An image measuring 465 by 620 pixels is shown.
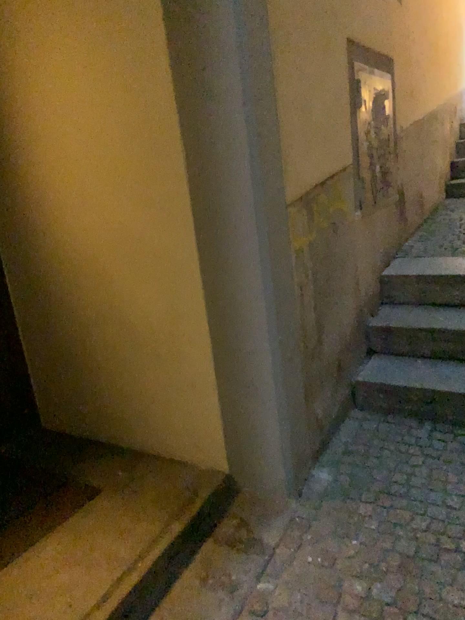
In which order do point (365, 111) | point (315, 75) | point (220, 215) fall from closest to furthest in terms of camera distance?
point (220, 215) < point (315, 75) < point (365, 111)

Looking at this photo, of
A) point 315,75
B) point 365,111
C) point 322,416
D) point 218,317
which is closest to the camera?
point 218,317

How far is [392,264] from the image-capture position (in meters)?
3.03

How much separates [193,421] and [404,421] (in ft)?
3.24

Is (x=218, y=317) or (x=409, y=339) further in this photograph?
(x=409, y=339)

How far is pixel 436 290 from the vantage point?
275 cm

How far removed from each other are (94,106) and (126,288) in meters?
0.67

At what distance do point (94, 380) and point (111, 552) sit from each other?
2.60ft

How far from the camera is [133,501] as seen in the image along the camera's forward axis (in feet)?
6.24

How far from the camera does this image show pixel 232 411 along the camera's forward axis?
6.22 feet

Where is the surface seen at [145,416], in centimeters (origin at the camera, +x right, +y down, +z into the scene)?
(-36, 48, 215)

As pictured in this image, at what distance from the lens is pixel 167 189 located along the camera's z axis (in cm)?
175

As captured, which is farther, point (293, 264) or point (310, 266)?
point (310, 266)

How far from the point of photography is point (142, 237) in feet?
6.16

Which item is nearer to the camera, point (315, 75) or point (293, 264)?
point (293, 264)

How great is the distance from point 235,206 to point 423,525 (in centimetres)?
123

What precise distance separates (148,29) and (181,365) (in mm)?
1162

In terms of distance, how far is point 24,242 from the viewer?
7.40ft

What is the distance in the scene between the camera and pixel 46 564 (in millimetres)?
1636

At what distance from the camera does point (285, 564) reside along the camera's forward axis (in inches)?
63.7

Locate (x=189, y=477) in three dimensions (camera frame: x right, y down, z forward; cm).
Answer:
(-17, 68, 201)

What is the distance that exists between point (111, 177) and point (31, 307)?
2.71 ft

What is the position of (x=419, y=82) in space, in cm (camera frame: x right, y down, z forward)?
(132, -155, 360)
